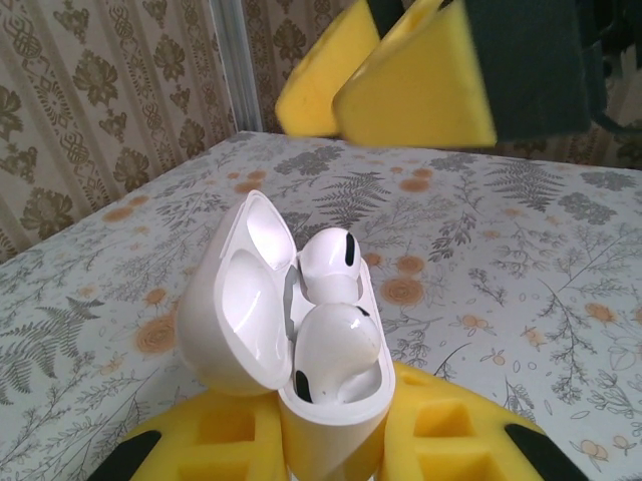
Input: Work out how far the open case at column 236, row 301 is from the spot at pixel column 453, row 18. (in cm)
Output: 7.5
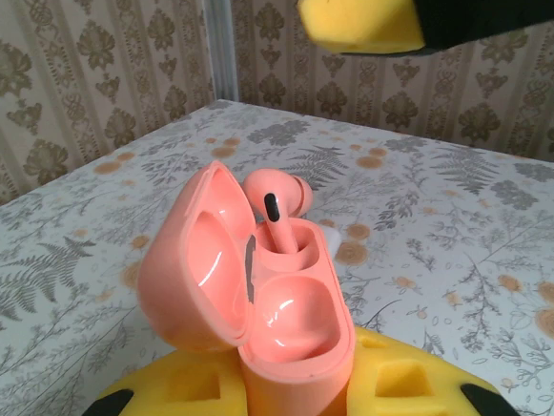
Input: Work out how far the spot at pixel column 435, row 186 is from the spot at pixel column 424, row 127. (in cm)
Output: 22.2
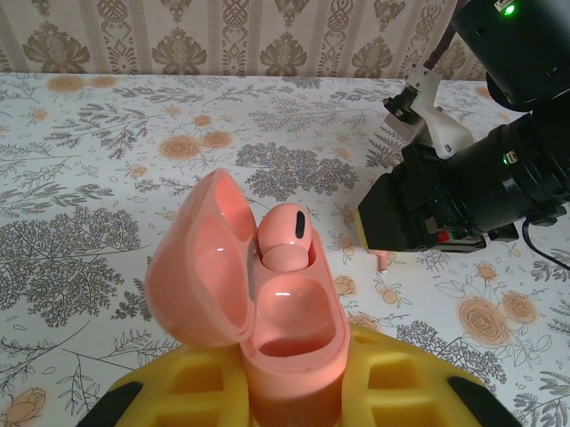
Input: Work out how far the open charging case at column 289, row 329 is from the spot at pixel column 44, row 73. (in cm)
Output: 50.8
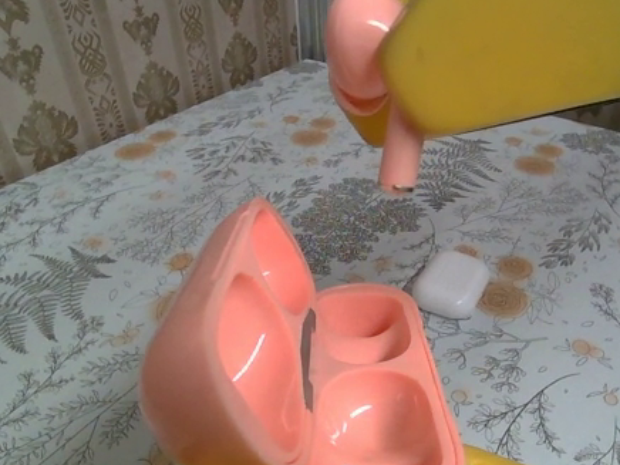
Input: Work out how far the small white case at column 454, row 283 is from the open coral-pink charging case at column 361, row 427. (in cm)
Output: 30.9
